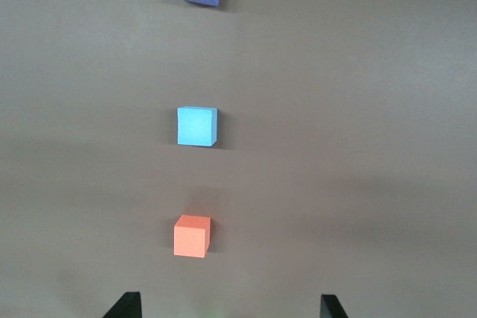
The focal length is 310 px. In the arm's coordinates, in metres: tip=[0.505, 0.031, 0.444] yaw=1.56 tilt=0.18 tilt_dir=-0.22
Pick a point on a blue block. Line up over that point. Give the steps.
Blue block: at (197, 127)
Spot straight below the gripper: (254, 154)
Gap right in the image: about -0.094 m
Gap up in the image: about 0.058 m
Image right, in the arm's axes = (cos(yaw), sin(yaw)) = (cos(1.56), sin(1.56)) = (0.011, 1.000)
Image up, in the arm's axes = (-sin(yaw), cos(yaw)) = (-1.000, 0.011)
Move = gap right * image right + gap up * image up = -0.094 * (0.011, 1.000) + 0.058 * (-1.000, 0.011) = (-0.059, -0.093) m
Target = tip + move = (0.505, 0.031) + (-0.059, -0.093) = (0.446, -0.062) m
Distance to move = sqrt((-0.059)^2 + (-0.093)^2) = 0.110 m
Lined up to begin with (within 0.02 m)? 0.110 >= 0.02, so no
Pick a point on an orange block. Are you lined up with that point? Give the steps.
Orange block: at (190, 237)
Spot straight below the gripper: (254, 154)
Gap right in the image: about -0.122 m
Gap up in the image: about -0.152 m
Image right, in the arm's axes = (cos(yaw), sin(yaw)) = (cos(1.56), sin(1.56)) = (0.011, 1.000)
Image up, in the arm's axes = (-sin(yaw), cos(yaw)) = (-1.000, 0.011)
Move = gap right * image right + gap up * image up = -0.122 * (0.011, 1.000) + (-0.152) * (-1.000, 0.011) = (0.151, -0.124) m
Target = tip + move = (0.505, 0.031) + (0.151, -0.124) = (0.656, -0.093) m
Distance to move = sqrt(0.151^2 + (-0.124)^2) = 0.195 m
Lined up (within 0.02 m)? 0.195 >= 0.02, so no
